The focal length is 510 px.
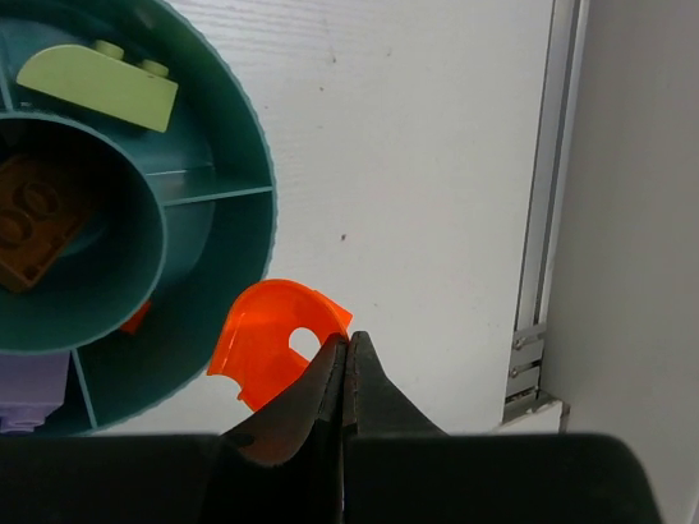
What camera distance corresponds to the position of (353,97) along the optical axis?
0.295 metres

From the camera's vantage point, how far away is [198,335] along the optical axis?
0.204 meters

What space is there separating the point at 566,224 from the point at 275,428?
437mm

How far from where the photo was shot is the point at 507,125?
1.197 ft

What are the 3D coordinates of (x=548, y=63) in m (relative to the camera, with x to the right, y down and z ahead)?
(0.154, -0.153, 0.386)

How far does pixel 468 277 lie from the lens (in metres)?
0.385

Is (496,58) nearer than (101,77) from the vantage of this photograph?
No

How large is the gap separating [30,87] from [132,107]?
31 mm

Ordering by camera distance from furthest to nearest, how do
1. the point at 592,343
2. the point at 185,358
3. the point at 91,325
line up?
the point at 592,343, the point at 185,358, the point at 91,325

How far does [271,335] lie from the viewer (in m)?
0.163

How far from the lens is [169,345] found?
20.7 cm

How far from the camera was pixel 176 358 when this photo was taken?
199 millimetres

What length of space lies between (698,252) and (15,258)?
16.97 inches

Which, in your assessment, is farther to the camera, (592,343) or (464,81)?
(592,343)

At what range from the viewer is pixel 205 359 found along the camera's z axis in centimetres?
19.1

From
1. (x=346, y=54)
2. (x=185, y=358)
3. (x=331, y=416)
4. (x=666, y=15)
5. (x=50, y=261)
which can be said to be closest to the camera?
(x=331, y=416)

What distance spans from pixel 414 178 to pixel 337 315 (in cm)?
20.1

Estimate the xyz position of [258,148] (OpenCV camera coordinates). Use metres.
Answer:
(-0.032, -0.040, 0.182)

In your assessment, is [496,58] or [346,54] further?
[496,58]

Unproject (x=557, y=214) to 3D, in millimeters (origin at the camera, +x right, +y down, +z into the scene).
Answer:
(187, -43, 448)

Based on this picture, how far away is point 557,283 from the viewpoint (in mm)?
472

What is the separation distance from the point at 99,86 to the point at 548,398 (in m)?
0.477

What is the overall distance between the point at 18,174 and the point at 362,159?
0.599ft
